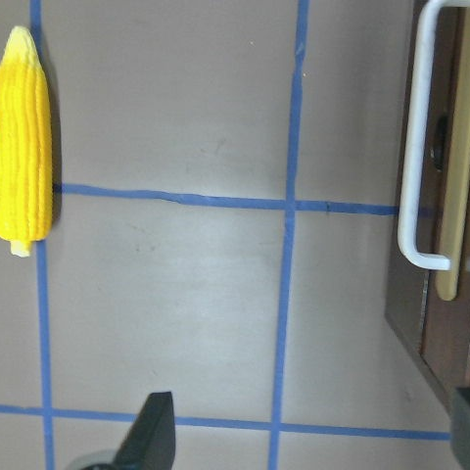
Were this image turned on its side counterclockwise, would the corn be shown above or below the white handle?
Answer:
Below
A vertical partition drawn in the image halfway between the white handle and the corn splits the picture in two. Which part holds the corn: left or right?
Answer:
Left
